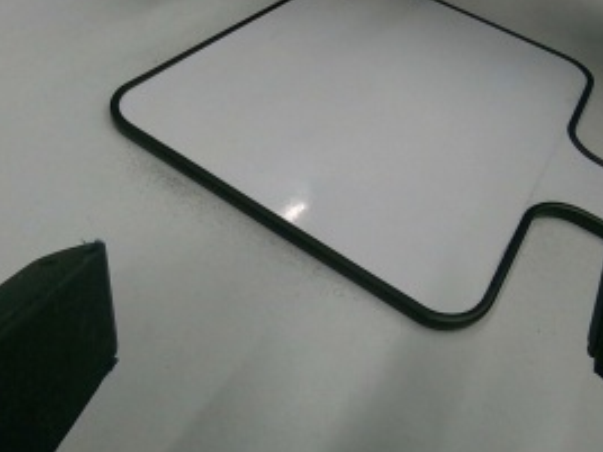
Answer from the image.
Is point 388,257 more remote from the camera than point 590,217? no
Estimate how far from the lens the whiteboard at 358,124 is. A rough figure will do. 8 in
How far away from the viewer does point 435,183 sit? A rough figure will do. 7 in
Tell me the distance from the viewpoint to point 115,82. A rough figure will do. 8 in
Tell me the distance between the camera and point 282,64. A rough figure will do. 9 in
I'm checking: point 320,28 further than 6 in from the camera? yes
Point 154,86 closer than 20 in to the lens? yes
